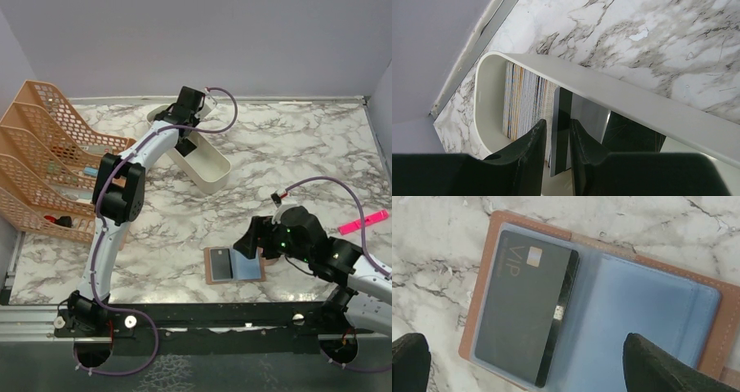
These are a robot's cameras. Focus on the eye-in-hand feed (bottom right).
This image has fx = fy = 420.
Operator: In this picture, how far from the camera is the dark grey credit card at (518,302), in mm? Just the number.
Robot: 254
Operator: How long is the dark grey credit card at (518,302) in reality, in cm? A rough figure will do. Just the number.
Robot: 8
